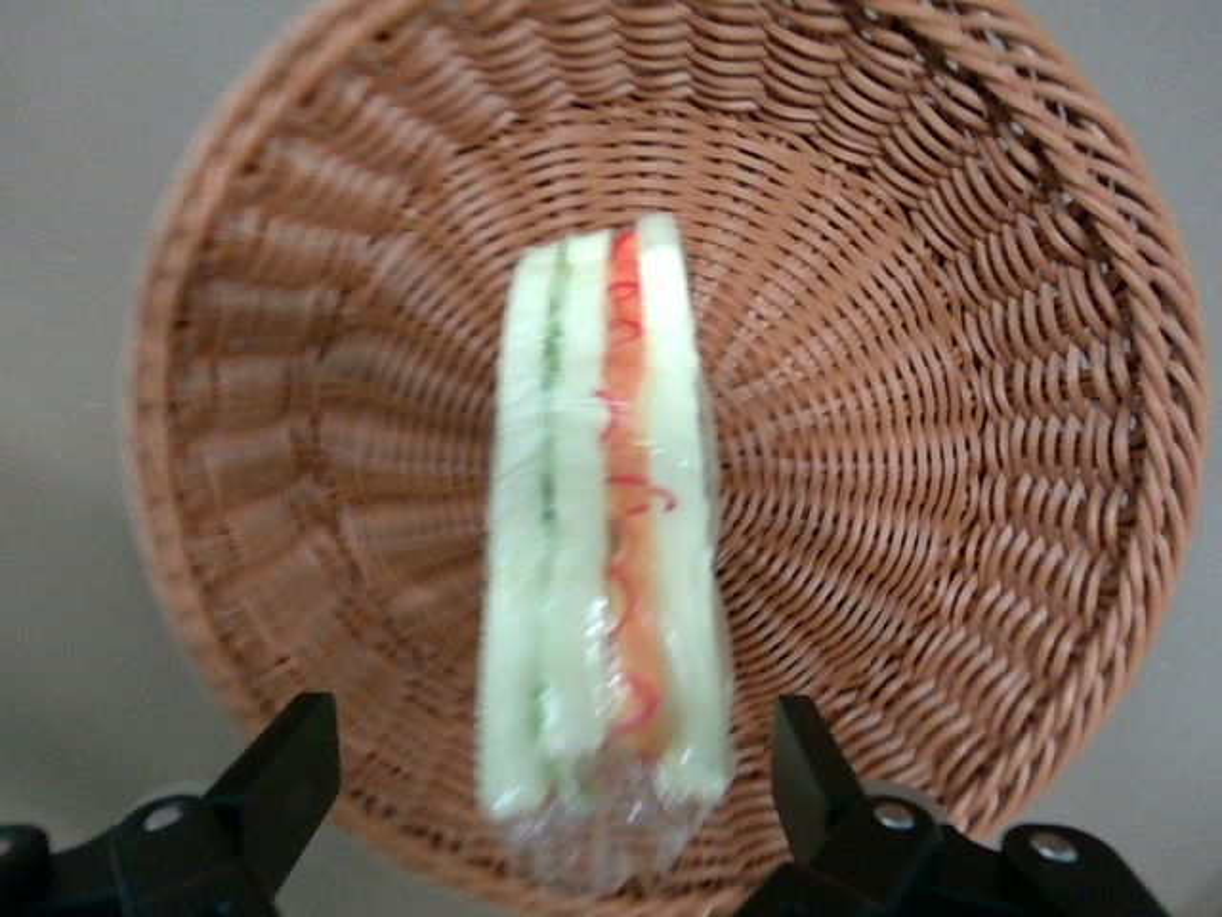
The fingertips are 10.2cm off the table.
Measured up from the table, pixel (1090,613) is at 4.8cm.
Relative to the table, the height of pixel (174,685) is 0.0cm.
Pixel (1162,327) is 5.4cm above the table.
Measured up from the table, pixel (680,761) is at 11.7cm.
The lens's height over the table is 24.8cm.
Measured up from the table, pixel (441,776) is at 3.3cm.
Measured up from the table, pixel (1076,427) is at 3.5cm.
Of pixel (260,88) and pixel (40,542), pixel (260,88) is higher.
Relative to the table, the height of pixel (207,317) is 4.2cm.
